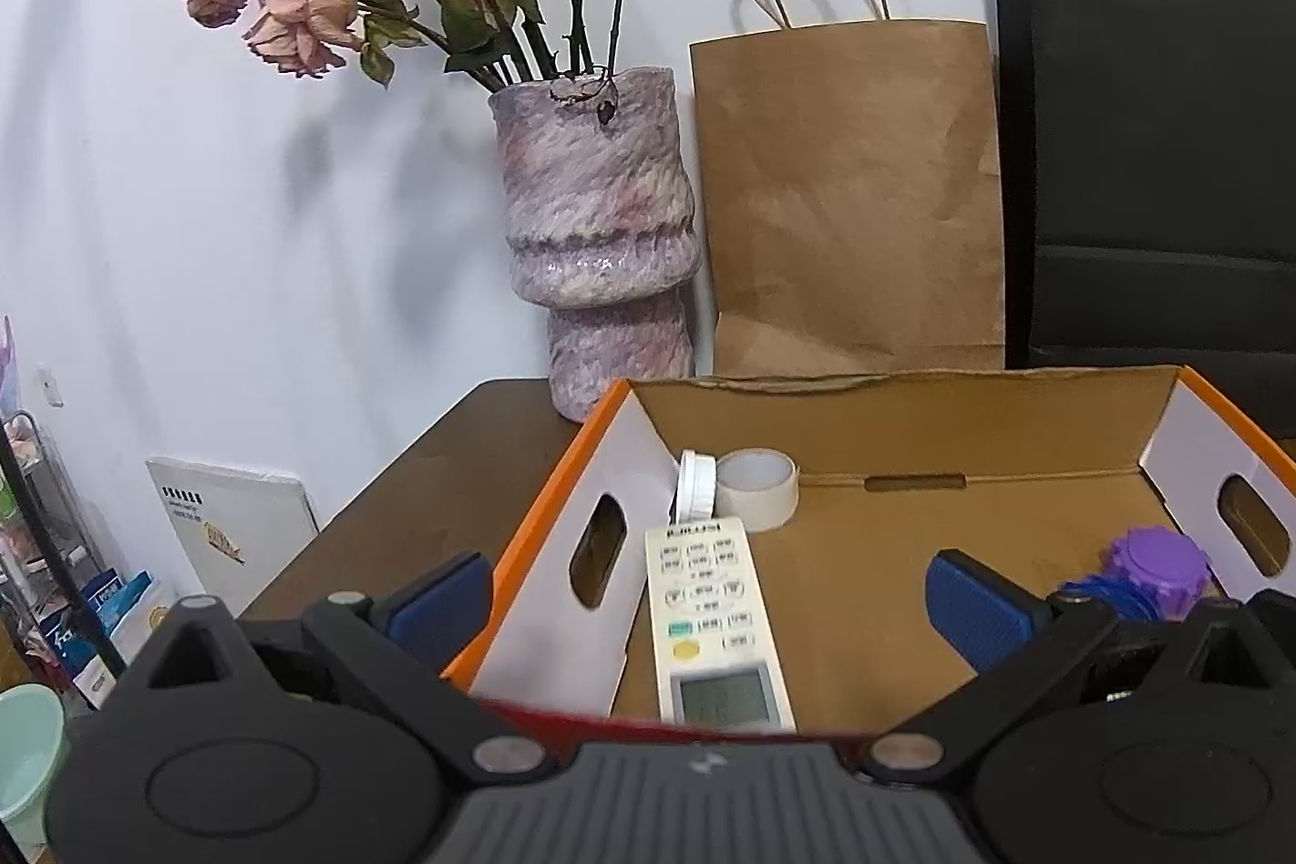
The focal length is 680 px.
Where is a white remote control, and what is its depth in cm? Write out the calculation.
Pixel: (716, 663)
Edges: (652, 634), (767, 623)
Apparent span = sqrt((767 - 652)^2 + (634 - 623)^2) = 116 px
Physical span: about 4.6 cm
Distance = focal length * physical span / apparent span = 680 * 4.6 / 116 = 27.0 cm
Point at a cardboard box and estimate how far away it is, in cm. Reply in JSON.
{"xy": [1025, 473], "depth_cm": 36.4}
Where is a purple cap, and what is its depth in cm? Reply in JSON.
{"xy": [1157, 560], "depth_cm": 25.8}
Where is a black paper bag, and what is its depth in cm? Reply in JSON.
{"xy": [1177, 90], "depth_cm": 30.8}
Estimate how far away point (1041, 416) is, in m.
0.348
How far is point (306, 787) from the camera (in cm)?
4.7
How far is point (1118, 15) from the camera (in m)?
0.303
